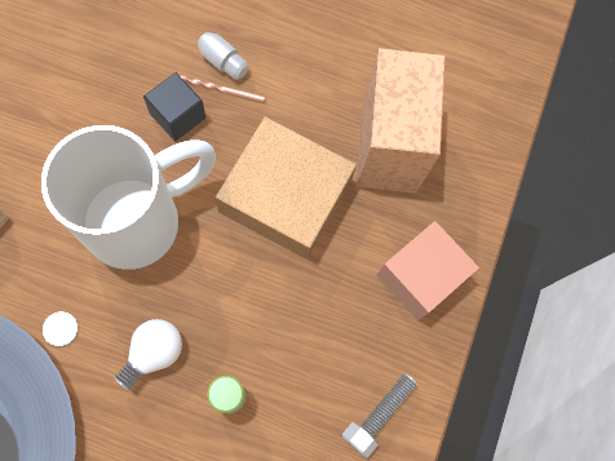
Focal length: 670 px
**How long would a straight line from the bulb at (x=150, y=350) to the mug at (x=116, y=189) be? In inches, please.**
approx. 4.8 in

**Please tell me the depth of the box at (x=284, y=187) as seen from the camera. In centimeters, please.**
approx. 43.8 cm

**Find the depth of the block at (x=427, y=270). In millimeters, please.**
approx. 427 mm

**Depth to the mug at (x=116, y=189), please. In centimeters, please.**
approx. 46.2 cm

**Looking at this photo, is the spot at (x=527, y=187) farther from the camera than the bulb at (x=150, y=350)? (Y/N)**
Y

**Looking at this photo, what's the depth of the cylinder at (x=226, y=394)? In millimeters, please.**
approx. 392 mm

